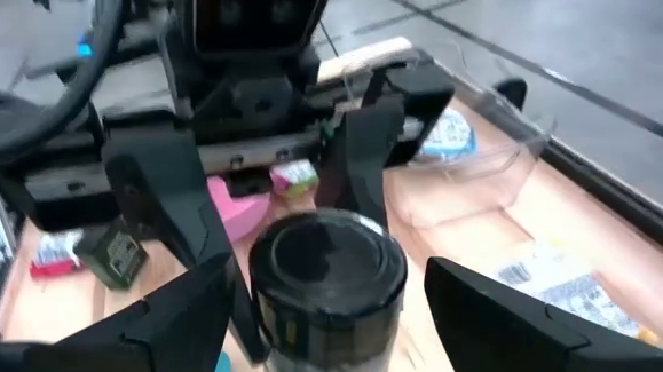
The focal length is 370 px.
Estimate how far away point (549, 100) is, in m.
1.95
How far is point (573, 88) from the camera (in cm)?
198.9
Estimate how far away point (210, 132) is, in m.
0.15
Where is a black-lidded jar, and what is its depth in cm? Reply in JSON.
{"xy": [325, 259], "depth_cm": 10.3}
